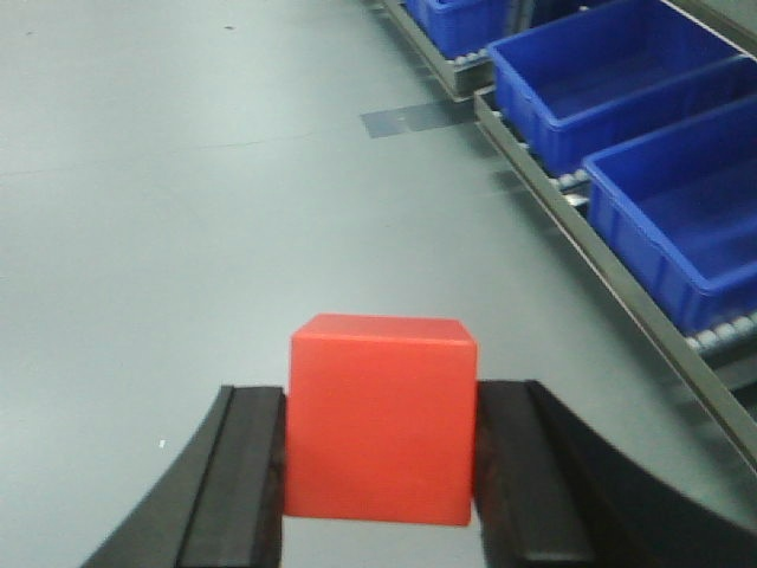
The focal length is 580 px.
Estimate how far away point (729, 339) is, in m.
1.013
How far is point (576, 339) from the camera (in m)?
1.294
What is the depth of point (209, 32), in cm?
235.4
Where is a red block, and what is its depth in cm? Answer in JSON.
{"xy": [382, 402], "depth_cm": 11.5}
